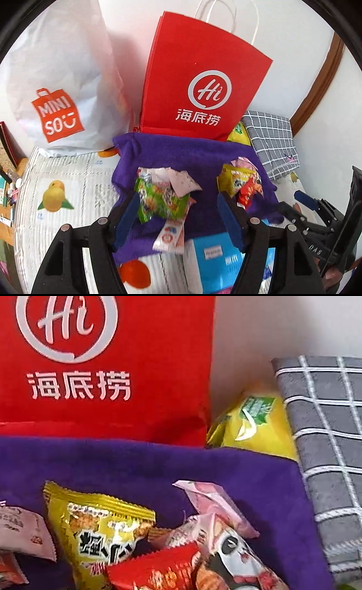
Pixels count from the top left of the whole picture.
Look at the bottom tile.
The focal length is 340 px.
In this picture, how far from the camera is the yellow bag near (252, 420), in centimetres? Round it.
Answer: ~32 cm
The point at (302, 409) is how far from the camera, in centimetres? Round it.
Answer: ~30 cm
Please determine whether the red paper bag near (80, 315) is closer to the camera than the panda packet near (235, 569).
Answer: no
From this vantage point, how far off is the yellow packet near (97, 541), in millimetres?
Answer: ~185 mm
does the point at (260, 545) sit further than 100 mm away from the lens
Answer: yes
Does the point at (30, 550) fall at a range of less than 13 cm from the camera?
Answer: no
